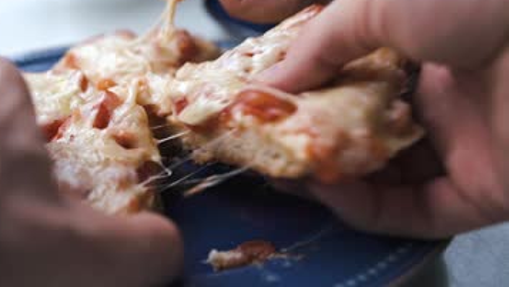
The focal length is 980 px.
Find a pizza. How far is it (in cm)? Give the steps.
Location: (210, 107)
Edge pixels: (33, 102), (409, 110)
Size in the image = √((409 - 33)² + (110 - 102)²) = 376 px
Actual size ≈ 17.6 cm
Depth = focal length × actual size / size in the image = 980 × 17.6 / 376 = 45.9 cm
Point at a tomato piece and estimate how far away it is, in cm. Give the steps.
Location: (263, 106)
Edge pixels: (234, 102), (294, 110)
Size in the image = √((294 - 234)² + (110 - 102)²) = 61 px
Actual size ≈ 2.6 cm
Depth = focal length × actual size / size in the image = 980 × 2.6 / 61 = 41.8 cm
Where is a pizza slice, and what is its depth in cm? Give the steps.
Location: (294, 119)
Edge pixels: (171, 102), (419, 127)
Size in the image = √((419 - 171)² + (127 - 102)²) = 249 px
Actual size ≈ 10.9 cm
Depth = focal length × actual size / size in the image = 980 × 10.9 / 249 = 42.9 cm
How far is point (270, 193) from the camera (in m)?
0.481
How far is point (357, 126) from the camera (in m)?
0.407
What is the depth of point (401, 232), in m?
0.429
